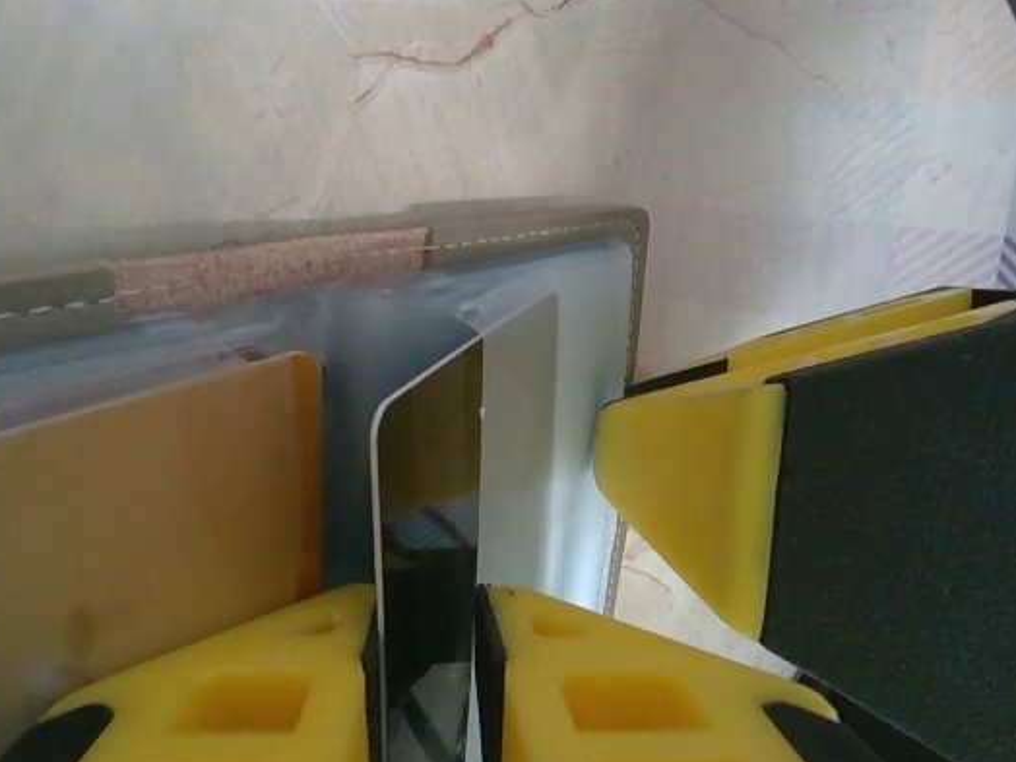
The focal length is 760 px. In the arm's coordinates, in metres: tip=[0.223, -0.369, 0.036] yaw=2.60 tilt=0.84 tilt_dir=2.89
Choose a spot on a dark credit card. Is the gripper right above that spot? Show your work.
Dark credit card: at (441, 452)
Going straight down, the gripper lands at: (435, 626)
Offset right in the picture: about 0.004 m
Offset up in the picture: about 0.021 m
Picture right, in the arm's axes = (cos(yaw), sin(yaw)) = (cos(2.60), sin(2.60)) = (-0.857, 0.516)
Picture up, in the arm's axes = (-sin(yaw), cos(yaw)) = (-0.516, -0.857)
Move = offset right * picture right + offset up * picture up = 0.004 * (-0.857, 0.516) + 0.021 * (-0.516, -0.857) = (-0.014, -0.016) m
Target = tip + move = (0.223, -0.369) + (-0.014, -0.016) = (0.209, -0.385) m
Length of the move = sqrt((-0.014)^2 + (-0.016)^2) = 0.021 m
Lined up (within 0.02 m)? 0.021 >= 0.02, so no
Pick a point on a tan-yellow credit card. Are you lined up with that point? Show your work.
Tan-yellow credit card: at (72, 530)
Going straight down, the gripper lands at: (435, 626)
Offset right in the picture: about -0.037 m
Offset up in the picture: about 0.024 m
Picture right, in the arm's axes = (cos(yaw), sin(yaw)) = (cos(2.60), sin(2.60)) = (-0.857, 0.516)
Picture up, in the arm's axes = (-sin(yaw), cos(yaw)) = (-0.516, -0.857)
Move = offset right * picture right + offset up * picture up = -0.037 * (-0.857, 0.516) + 0.024 * (-0.516, -0.857) = (0.019, -0.040) m
Target = tip + move = (0.223, -0.369) + (0.019, -0.040) = (0.242, -0.409) m
Length of the move = sqrt(0.019^2 + (-0.040)^2) = 0.044 m
Lined up (within 0.02 m)? 0.044 >= 0.02, so no
